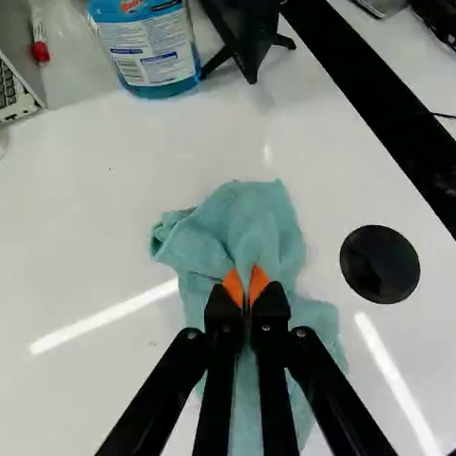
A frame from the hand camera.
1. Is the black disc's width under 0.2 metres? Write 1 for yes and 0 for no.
1
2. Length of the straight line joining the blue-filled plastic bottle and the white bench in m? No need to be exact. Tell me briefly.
The blue-filled plastic bottle and the white bench sit about 0.23 metres from each other.
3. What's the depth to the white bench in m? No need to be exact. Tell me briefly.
The white bench sits 0.27 metres from the camera.
